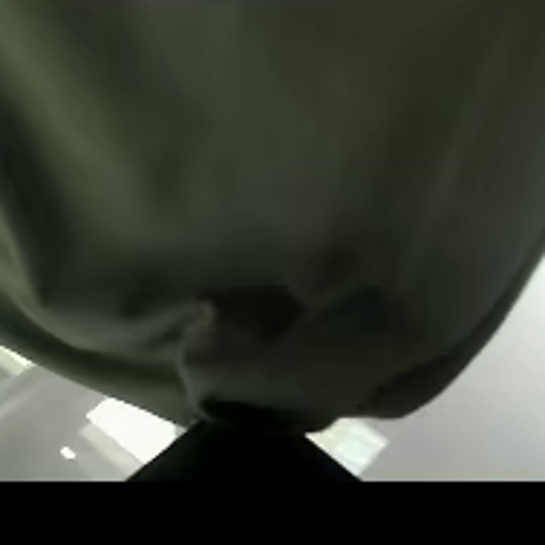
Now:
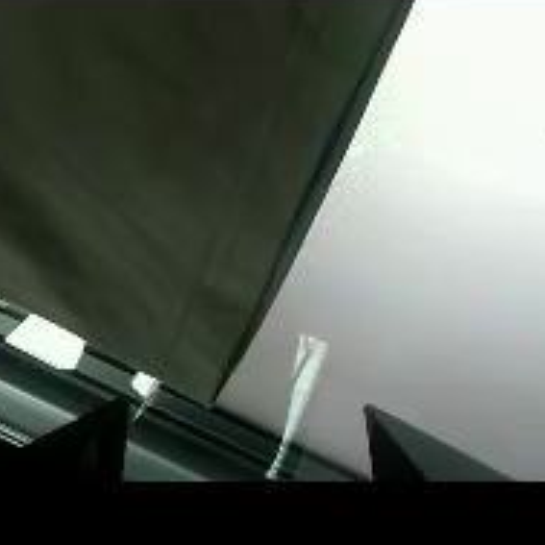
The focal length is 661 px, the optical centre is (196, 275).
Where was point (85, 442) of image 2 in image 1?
on the gripper
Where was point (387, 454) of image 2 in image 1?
on the gripper
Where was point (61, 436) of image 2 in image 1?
on the gripper
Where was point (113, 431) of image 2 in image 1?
on the gripper
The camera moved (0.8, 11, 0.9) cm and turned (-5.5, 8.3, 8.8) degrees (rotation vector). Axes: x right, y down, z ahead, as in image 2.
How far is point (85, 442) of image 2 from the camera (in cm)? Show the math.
Match in image 1: it moves with the camera, so can't triangulate
Depth by eye ≈ 13.3 cm
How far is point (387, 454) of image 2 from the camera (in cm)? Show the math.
Match in image 1: it moves with the camera, so can't triangulate
Depth by eye ≈ 14.3 cm
